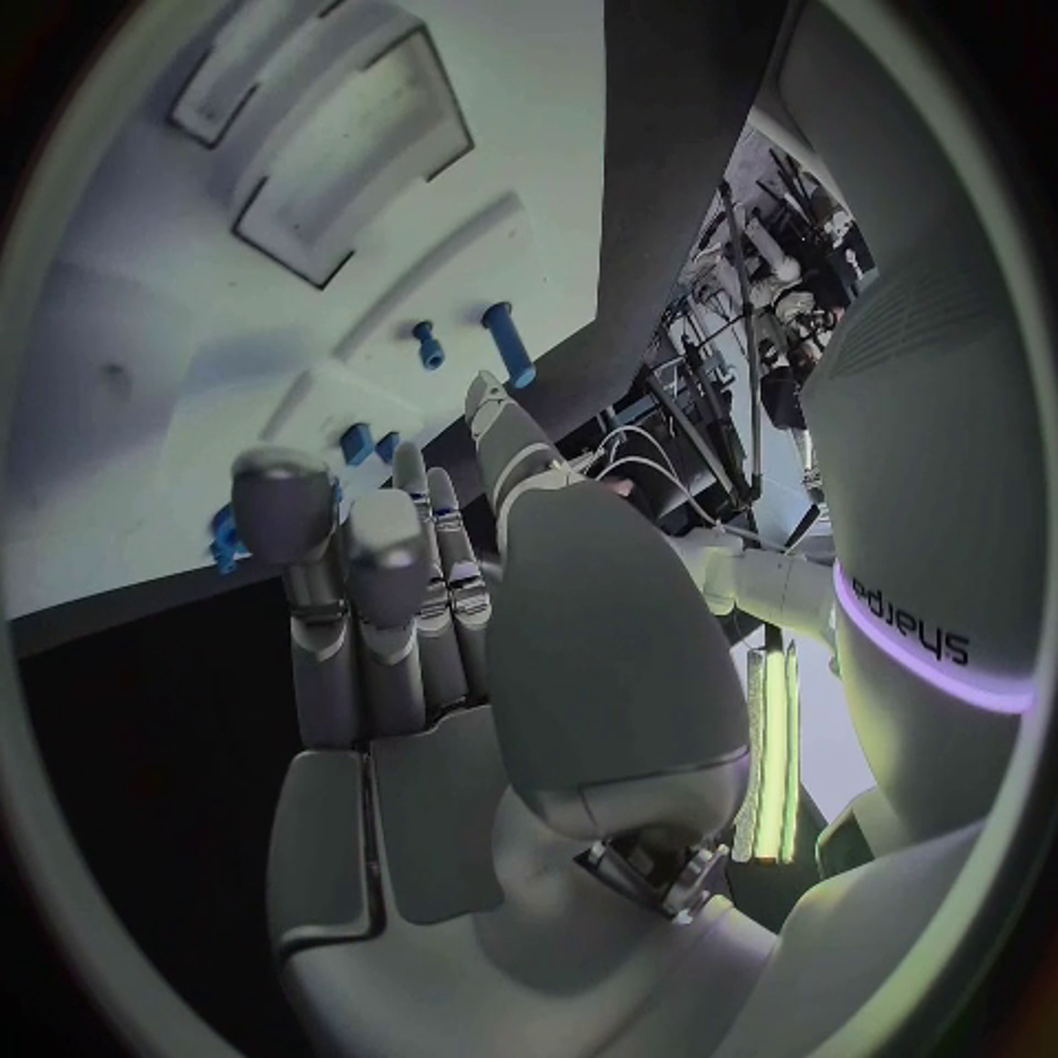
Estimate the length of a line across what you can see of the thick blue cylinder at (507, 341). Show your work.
Actual size ≈ 4.5 cm
Edges: (494, 307), (523, 383)
Size in pixels = √((523 - 494)² + (383 - 307)²) = 81 px
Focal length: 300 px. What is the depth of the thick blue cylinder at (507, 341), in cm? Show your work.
Distance from the camera = focal length · actual size / size in pixels = 300 · 4.5 / 81 = 16.7 cm
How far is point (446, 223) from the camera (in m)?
0.102
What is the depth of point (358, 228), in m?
0.070
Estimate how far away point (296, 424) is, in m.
0.146
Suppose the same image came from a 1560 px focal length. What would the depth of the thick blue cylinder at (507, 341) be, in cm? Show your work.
Distance from the camera = focal length · actual size / size in pixels = 1560 · 4.5 / 81 = 86.7 cm
